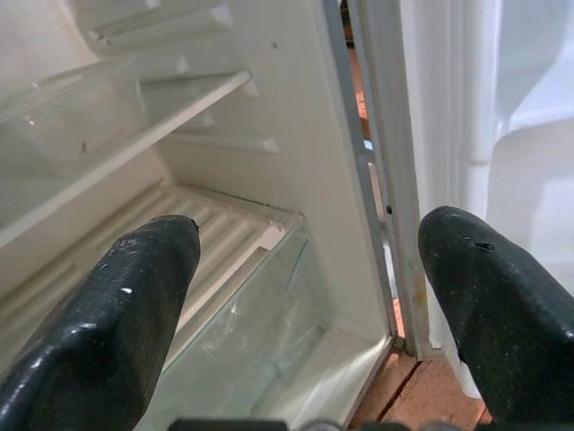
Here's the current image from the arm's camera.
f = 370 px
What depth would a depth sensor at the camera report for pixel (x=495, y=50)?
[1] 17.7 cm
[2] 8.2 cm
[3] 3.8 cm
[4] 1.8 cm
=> [1]
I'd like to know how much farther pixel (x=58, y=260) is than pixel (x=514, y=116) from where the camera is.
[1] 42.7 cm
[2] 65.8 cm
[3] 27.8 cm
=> [3]
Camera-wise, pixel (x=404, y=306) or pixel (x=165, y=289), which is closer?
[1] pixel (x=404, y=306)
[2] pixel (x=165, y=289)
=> [2]
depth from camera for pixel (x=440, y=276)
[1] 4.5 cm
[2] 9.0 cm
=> [2]
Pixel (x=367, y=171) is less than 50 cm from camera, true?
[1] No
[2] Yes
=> [2]
